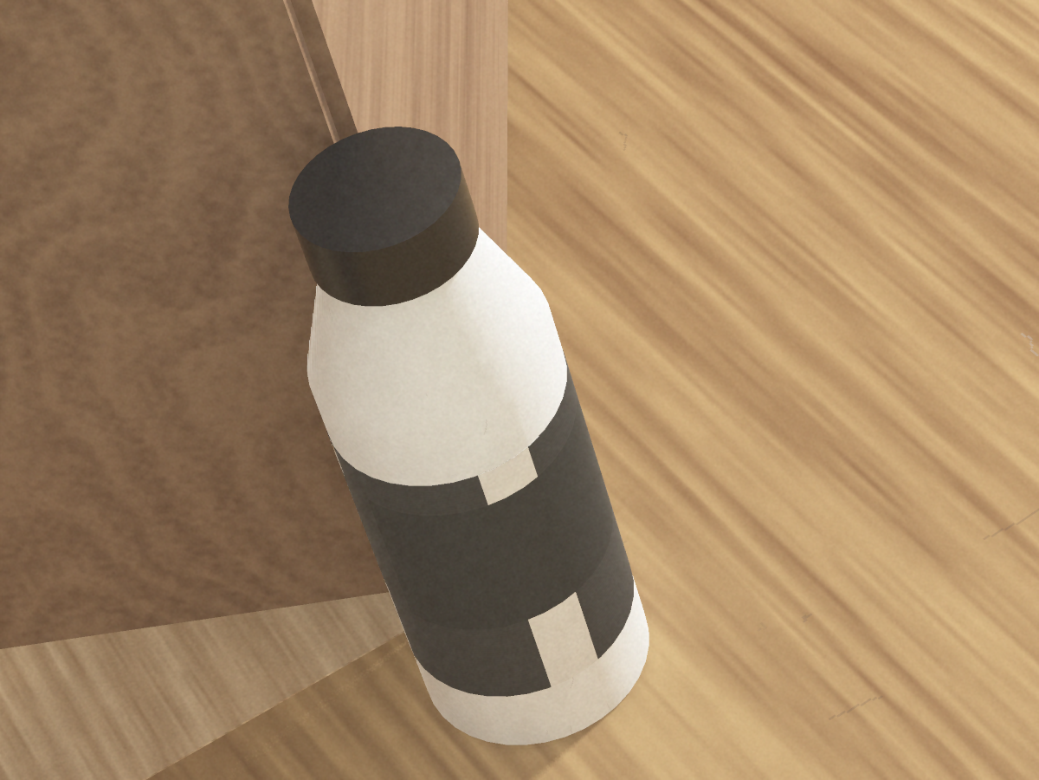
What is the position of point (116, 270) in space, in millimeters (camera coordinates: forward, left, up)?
(654, 73, 21)

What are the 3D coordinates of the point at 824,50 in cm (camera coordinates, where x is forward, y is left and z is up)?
(79.9, -6.7, 7.5)

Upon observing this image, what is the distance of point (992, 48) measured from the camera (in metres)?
0.787

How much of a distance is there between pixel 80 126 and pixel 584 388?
15.4cm

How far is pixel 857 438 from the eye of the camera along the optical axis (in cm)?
71.9

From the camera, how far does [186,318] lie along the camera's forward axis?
66.3 cm

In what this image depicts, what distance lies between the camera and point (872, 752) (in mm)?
666

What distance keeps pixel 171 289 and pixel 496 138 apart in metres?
0.147

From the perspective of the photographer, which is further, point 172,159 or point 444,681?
point 444,681

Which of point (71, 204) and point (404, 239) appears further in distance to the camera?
point (71, 204)

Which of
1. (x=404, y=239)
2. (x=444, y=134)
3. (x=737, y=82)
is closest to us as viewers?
(x=404, y=239)

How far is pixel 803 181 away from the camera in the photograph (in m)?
0.772

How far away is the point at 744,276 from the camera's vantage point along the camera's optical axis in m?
0.757

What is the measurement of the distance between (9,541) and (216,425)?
5.3 cm

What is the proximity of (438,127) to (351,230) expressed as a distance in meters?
0.116

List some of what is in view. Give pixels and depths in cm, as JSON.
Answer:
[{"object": "bottle", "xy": [463, 445], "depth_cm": 62.5}]

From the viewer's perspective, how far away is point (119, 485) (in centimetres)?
69.6

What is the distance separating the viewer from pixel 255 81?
2.038ft
